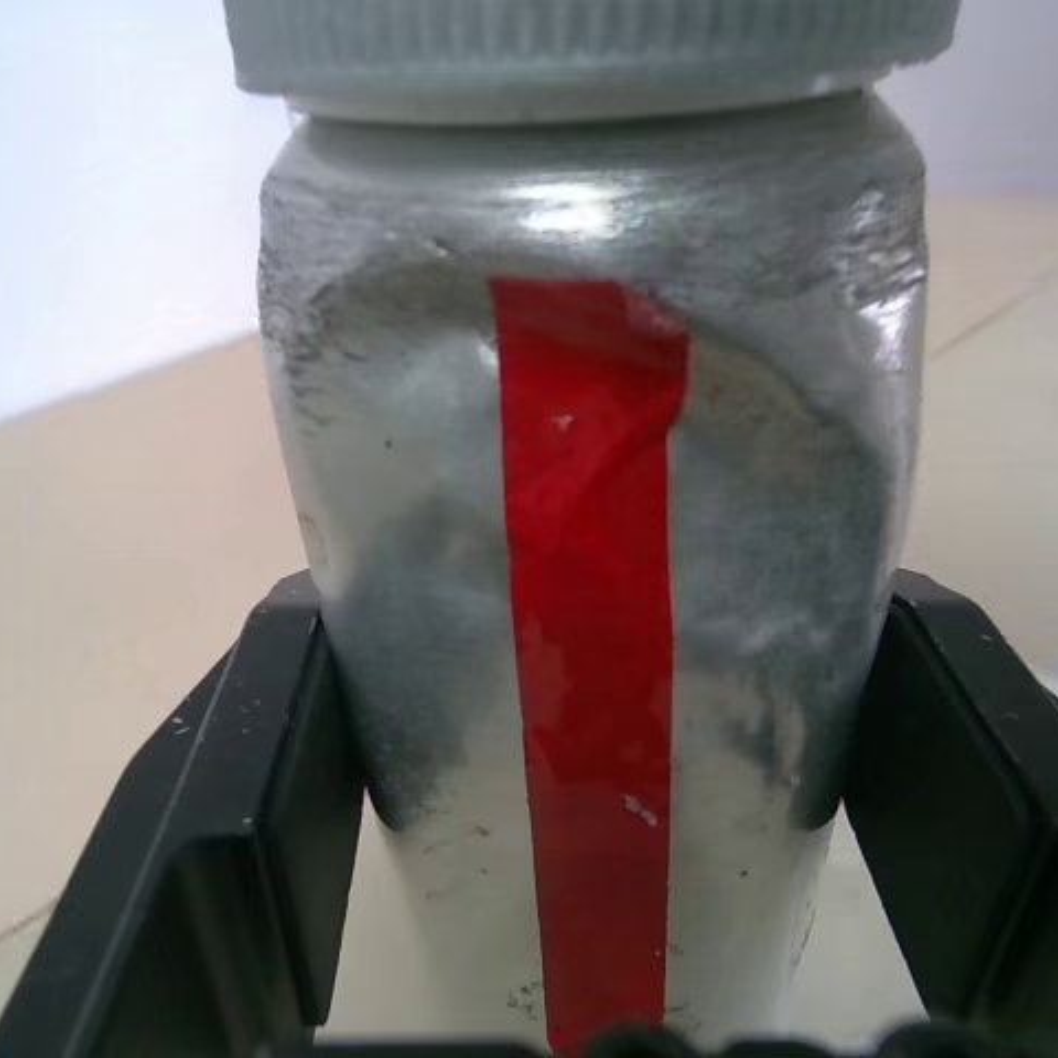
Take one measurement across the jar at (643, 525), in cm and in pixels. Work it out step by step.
Physical size ≈ 4.6 cm
Opposite edges: (300, 525), (902, 525)
Apparent size = 902 - 300 = 602 px
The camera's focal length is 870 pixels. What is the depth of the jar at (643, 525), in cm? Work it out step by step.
Depth = focal length · physical size / apparent size = 870 · 4.6 / 602 = 6.6 cm
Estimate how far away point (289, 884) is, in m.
0.06
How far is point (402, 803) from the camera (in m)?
0.08
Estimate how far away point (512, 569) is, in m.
0.06
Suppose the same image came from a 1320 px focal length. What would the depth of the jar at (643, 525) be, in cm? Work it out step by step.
Depth = focal length · physical size / apparent size = 1320 · 4.6 / 602 = 10.1 cm
